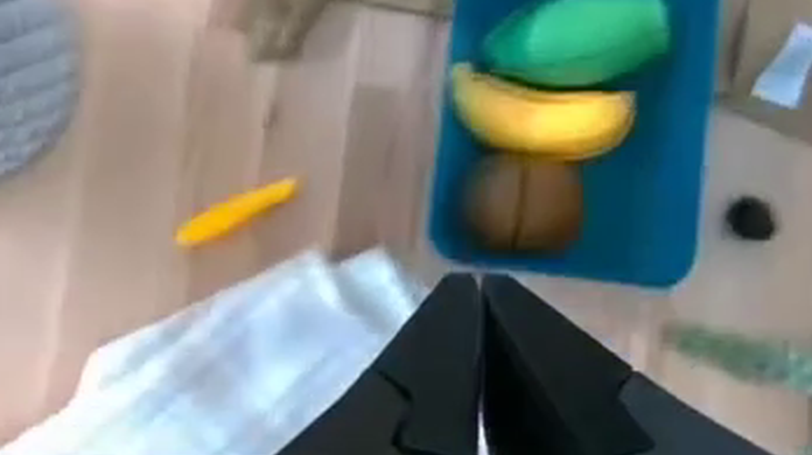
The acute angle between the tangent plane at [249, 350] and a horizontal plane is 16°.
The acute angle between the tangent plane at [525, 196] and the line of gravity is 82°.
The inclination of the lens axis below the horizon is 87°.
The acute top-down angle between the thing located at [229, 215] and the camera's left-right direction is 27°.
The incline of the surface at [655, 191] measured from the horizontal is 83°.
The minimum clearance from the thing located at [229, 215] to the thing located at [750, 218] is 23cm.
